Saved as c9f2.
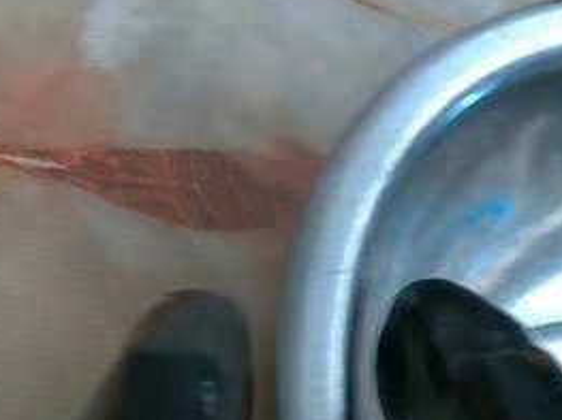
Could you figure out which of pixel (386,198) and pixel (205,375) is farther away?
The more distant is pixel (386,198).
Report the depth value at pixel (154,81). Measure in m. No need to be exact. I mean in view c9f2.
Close to 0.15 meters.
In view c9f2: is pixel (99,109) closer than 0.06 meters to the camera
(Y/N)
N
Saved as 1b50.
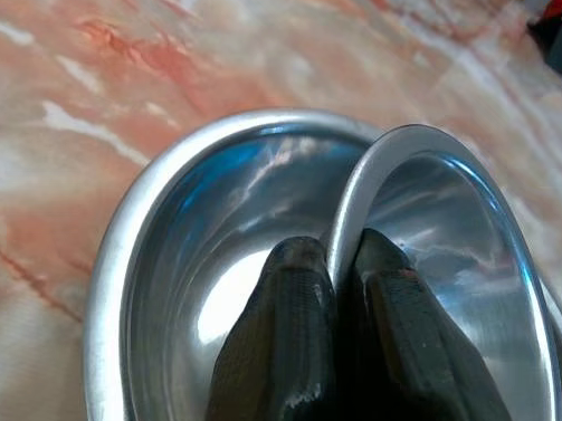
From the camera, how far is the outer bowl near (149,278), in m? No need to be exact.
0.13 meters from the camera.
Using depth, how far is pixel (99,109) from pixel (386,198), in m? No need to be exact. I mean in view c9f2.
Estimated: 0.05 meters.
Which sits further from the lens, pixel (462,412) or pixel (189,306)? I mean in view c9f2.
Pixel (189,306) lies farther out.
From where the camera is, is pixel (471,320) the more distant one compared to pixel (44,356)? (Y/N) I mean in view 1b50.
Y
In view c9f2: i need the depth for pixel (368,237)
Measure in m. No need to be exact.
Approximately 0.10 meters.
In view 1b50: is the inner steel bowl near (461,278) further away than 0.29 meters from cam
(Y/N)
N
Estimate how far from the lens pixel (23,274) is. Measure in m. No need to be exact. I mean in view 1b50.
Roughly 0.13 meters.
